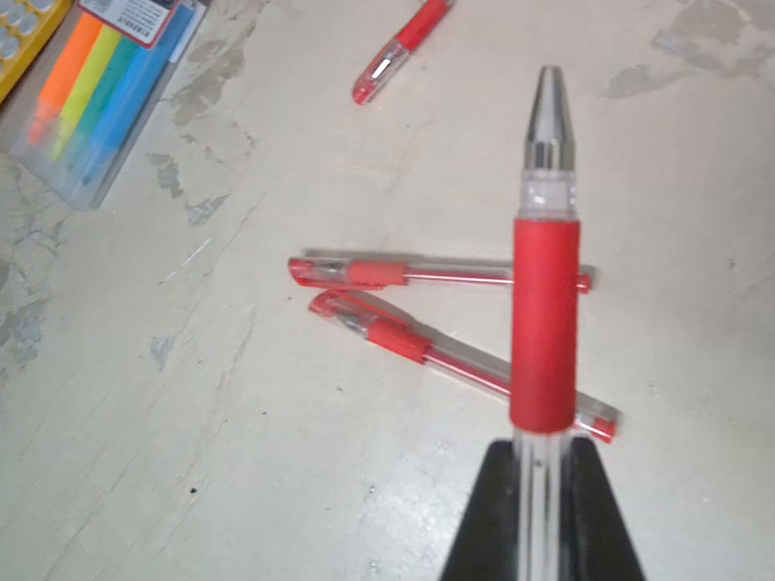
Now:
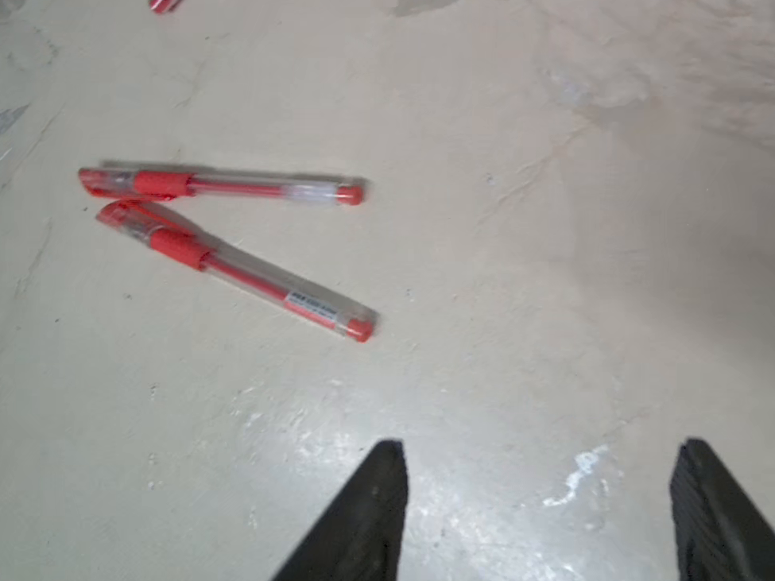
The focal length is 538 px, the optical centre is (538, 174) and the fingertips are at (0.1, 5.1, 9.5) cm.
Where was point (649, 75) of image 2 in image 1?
out of view
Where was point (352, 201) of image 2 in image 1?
[582, 290]
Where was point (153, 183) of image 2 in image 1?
[367, 273]
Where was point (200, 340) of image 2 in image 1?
[420, 437]
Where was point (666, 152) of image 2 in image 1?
out of view
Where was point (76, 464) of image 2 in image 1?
[292, 569]
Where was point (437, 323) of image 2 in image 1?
[690, 423]
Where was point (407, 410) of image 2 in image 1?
[665, 521]
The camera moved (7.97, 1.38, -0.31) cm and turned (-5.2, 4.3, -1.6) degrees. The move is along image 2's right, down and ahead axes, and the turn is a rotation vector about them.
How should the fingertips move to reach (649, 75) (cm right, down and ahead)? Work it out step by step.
Same point in image 1: out of view, so can't triangulate
Depth by eye ≈ 21.2 cm
Right of the camera ≈ 4.4 cm
Down from the camera ≈ -3.6 cm
Offset = (right, down, depth) - fingertips = (4.4, -3.6, 21.2) - (0.1, 5.1, 9.5) = (4.3, -8.7, 11.7) cm
Would the fingertips close on that exact spot? no
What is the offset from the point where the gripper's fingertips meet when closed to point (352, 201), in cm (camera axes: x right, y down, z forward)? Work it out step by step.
Same point in image 1: (582, 290)
Lens distortion: small
Without the rotation = (582, 290) rotated by (5.2, -4.3, 1.6) degrees = (539, 240)
Shift in x = 539 - 352 = 187 px
Pixels from centre = 539 - 538 = 1 px
Depth = (focal length * move right - pixels from centre * move ahead) / shift = (538 * 7.97 - 1 * (-0.31)) / 187 = (4287.86 - (-0.31)) / 187 = 4288.17 / 187 = 22.9 cm
Right of the camera = (x - centre x) * depth / focal length = (352 - 538) * 22.9 / 538 = -7.9 cm
Down from the camera = (y - centre y) * depth / focal length = (201 - 174) * 22.9 / 538 = 1.1 cm
Offset = (right, down, depth) - fingertips = (-7.9, 1.1, 22.9) - (0.1, 5.1, 9.5) = (-8.0, -4.0, 13.4) cm
Would the fingertips close on that exact spot? no
